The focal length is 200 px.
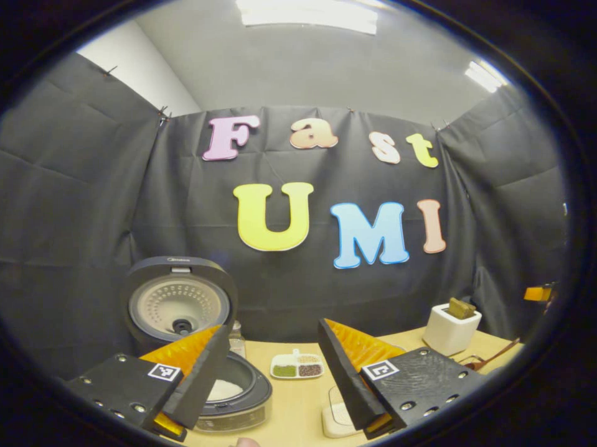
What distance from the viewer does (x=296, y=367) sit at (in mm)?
498

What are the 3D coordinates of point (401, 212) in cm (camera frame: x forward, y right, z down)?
(93.5, 54.0, -6.3)

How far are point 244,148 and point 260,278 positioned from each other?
0.761 metres

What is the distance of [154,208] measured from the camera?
79.1 centimetres

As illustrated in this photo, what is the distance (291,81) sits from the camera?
2.028 m

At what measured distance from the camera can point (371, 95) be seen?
6.795 feet

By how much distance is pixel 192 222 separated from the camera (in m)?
0.821

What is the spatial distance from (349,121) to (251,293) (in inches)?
47.82

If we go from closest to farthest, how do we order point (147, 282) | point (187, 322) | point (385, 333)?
point (147, 282) → point (187, 322) → point (385, 333)

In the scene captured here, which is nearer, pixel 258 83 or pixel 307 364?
pixel 307 364

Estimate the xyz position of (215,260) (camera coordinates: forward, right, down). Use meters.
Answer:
(0.788, -0.353, 0.184)

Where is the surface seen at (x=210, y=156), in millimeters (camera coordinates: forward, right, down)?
(942, -466, -420)

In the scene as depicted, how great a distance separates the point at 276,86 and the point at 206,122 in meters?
1.855

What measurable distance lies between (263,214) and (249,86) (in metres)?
2.588

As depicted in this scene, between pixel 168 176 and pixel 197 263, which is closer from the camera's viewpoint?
pixel 197 263

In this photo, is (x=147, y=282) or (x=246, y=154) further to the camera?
(x=246, y=154)

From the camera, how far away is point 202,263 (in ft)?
1.060

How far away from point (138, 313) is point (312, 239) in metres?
0.731

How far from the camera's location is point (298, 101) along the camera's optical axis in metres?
2.398

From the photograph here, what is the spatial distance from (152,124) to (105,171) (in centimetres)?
58.6

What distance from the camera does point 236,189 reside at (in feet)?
2.946

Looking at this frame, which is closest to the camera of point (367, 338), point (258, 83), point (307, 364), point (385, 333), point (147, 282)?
point (367, 338)

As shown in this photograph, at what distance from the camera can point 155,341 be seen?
274 mm
